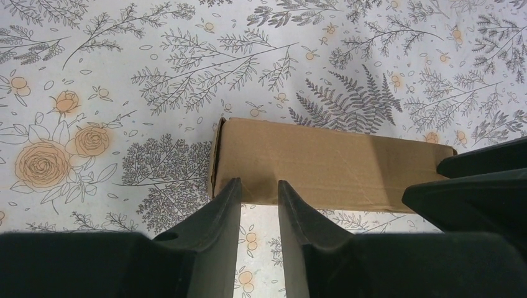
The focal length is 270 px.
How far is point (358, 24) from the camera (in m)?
0.30
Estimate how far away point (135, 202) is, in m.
0.23
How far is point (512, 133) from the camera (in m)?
0.34
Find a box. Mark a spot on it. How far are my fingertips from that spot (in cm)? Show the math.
Where the fingertips would meet: pixel (260, 185), depth ~ 14.9 cm
Box: pixel (350, 171), depth ~ 17.4 cm
Ahead = object depth - fingertip depth = 17.4 - 14.9 = 2.5 cm
Right of the fingertips ~ 5.8 cm
Down from the fingertips ~ -0.6 cm
Straight-line distance = sqrt(ahead**2 + right**2 + down**2) = sqrt(2.5**2 + 5.8**2 + (-0.6)**2) = 6.3 cm
